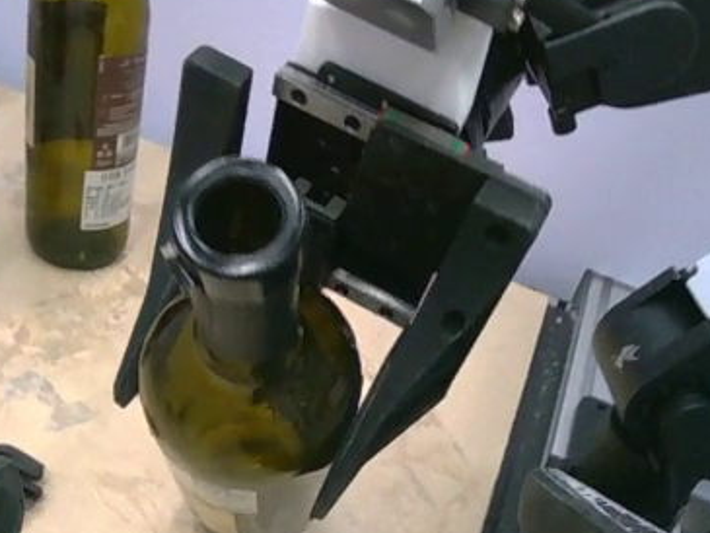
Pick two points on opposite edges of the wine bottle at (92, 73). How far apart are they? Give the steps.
Actual size ≈ 7.2 cm
Opposite edges: (27, 73), (142, 74)
Size in pixels = sqrt((142 - 27)^2 + (74 - 73)^2) = 115 px
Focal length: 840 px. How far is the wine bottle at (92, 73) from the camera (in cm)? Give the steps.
Depth = focal length * actual size / size in pixels = 840 * 7.2 / 115 = 52.6 cm
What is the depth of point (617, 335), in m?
0.46
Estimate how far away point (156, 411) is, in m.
0.27
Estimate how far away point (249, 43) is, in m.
0.77
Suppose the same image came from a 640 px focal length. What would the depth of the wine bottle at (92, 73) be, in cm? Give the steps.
Depth = focal length * actual size / size in pixels = 640 * 7.2 / 115 = 40.1 cm
